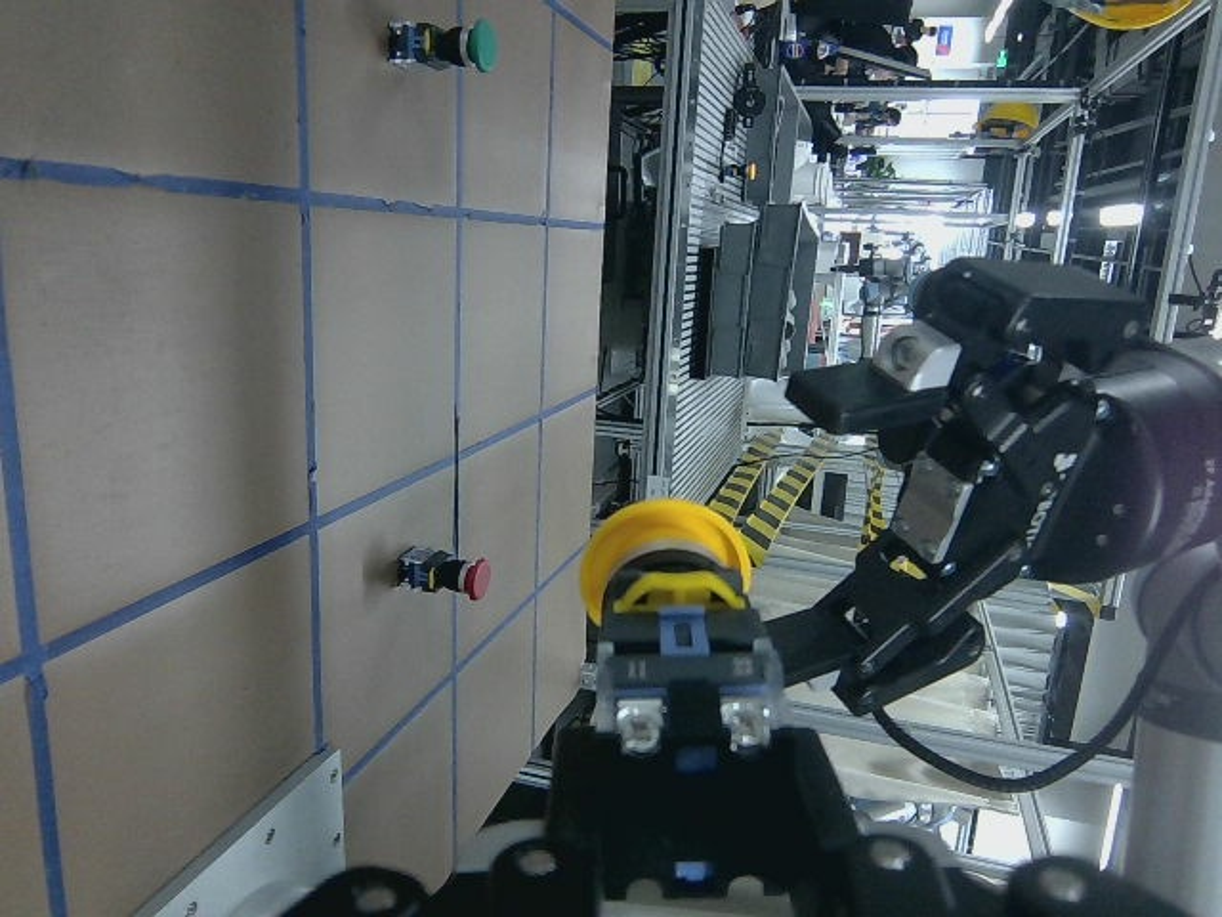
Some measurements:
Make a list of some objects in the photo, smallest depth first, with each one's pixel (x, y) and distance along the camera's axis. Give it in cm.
- white metal plate: [293, 841], 68.2 cm
- green push button: [482, 48], 68.3 cm
- red push button: [476, 579], 80.2 cm

